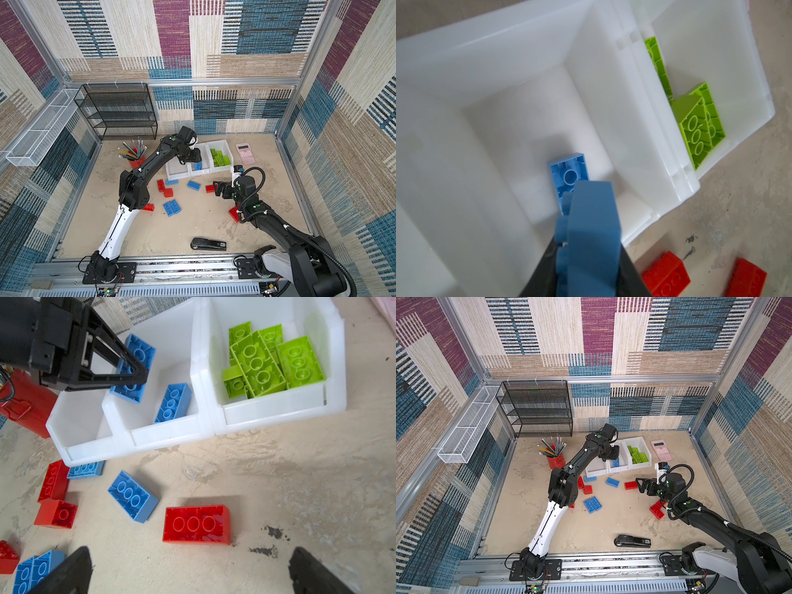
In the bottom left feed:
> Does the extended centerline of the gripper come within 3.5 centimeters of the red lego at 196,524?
No.
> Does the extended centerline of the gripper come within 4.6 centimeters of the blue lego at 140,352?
No.
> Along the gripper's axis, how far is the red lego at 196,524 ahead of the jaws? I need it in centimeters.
8.3 centimeters.
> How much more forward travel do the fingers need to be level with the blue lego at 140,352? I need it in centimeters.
19.0 centimeters.
